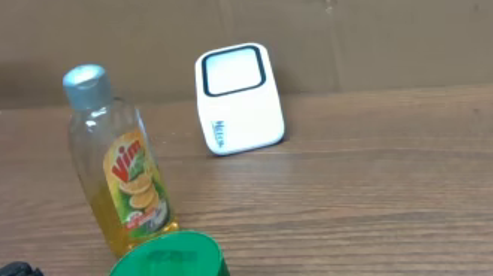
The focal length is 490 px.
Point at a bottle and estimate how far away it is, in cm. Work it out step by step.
Pixel: (114, 161)
Opposite edges: (75, 169), (148, 143)
Apparent size = √((148 - 75)² + (169 - 143)²) = 77 px
Physical size ≈ 5.9 cm
Distance = focal length × physical size / apparent size = 490 × 5.9 / 77 = 37.5 cm
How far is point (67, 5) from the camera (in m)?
0.728
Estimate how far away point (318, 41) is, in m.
0.632
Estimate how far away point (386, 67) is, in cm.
62.2
